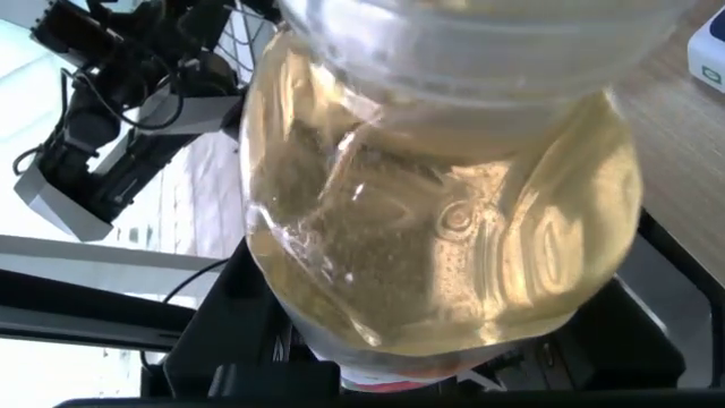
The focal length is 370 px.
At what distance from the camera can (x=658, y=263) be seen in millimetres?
315

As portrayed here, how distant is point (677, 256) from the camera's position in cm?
30.7

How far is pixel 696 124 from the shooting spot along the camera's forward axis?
318 mm

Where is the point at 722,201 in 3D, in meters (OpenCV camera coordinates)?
(0.289, 0.000, 0.295)

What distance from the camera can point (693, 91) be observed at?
32.2cm

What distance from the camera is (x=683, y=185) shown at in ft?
1.030

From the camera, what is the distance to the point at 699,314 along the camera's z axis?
289 millimetres

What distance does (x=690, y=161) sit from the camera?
0.315 m

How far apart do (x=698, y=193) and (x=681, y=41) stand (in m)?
0.147

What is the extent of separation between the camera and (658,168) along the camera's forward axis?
0.329 metres

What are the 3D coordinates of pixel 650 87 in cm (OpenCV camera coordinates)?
(27.5, -10.8, 35.0)

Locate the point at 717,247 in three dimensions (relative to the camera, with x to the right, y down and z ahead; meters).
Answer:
(0.281, 0.037, 0.290)

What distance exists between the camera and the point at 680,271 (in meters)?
0.303
